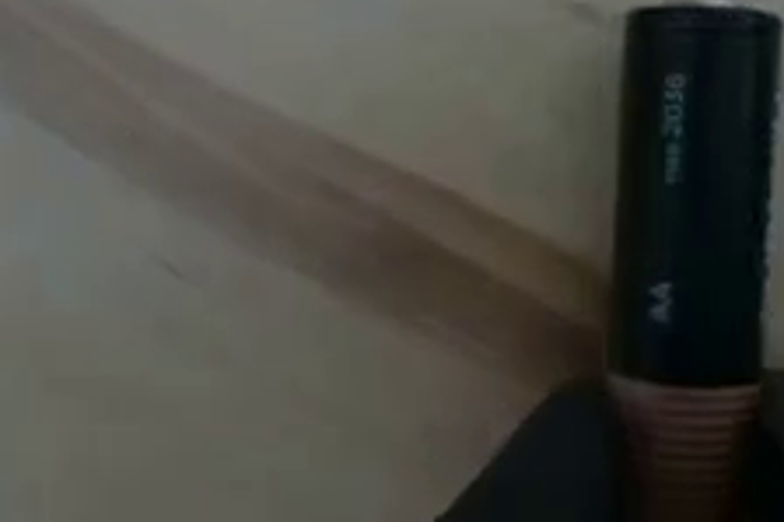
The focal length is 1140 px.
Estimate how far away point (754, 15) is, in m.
0.097
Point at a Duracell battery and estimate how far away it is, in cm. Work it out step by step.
Position in the image: (698, 43)
Edge pixels: (614, 279), (765, 287)
Size in pixels = sqrt((765 - 614)^2 + (287 - 279)^2) = 151 px
Actual size ≈ 1.3 cm
Distance from the camera = focal length * actual size / size in pixels = 1140 * 1.3 / 151 = 9.8 cm
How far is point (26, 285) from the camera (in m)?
0.108
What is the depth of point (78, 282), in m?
0.108
